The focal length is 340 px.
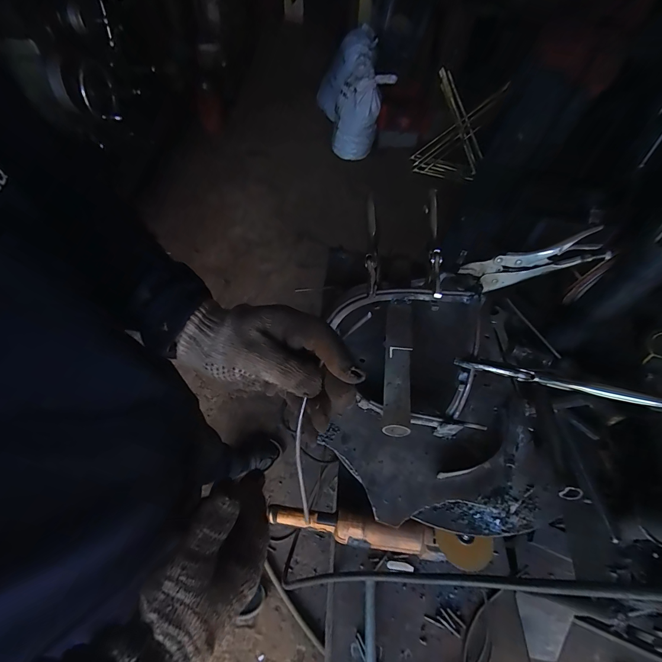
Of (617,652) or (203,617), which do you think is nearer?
(203,617)

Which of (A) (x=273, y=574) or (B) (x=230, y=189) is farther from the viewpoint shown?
(B) (x=230, y=189)

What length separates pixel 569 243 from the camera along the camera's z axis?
42.0 cm

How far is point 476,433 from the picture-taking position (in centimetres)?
43.4

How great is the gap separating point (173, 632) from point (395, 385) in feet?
0.979

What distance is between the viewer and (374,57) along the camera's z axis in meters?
2.098

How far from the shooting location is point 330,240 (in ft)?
6.408

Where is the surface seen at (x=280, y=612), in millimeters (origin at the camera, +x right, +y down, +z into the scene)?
(-143, 793, 959)

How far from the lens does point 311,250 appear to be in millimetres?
1881

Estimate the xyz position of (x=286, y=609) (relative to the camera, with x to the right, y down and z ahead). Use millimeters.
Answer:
(-125, 788, 964)

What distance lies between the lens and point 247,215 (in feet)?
6.178

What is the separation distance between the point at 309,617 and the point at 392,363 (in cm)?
93.5

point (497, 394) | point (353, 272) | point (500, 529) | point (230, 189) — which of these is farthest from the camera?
point (230, 189)

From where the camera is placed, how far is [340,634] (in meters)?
0.552

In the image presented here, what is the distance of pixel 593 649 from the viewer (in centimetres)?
100.0

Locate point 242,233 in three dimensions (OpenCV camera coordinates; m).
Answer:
(-0.480, -0.531, 1.848)

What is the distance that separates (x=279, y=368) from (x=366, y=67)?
96.12 inches

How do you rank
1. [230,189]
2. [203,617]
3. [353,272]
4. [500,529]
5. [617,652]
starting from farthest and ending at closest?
[230,189], [617,652], [353,272], [500,529], [203,617]

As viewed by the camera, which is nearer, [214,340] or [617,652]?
[214,340]

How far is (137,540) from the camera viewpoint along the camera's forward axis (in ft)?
0.876

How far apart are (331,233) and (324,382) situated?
1902 mm

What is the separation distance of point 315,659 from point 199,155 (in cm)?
231.4

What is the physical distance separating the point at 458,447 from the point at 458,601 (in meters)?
0.373
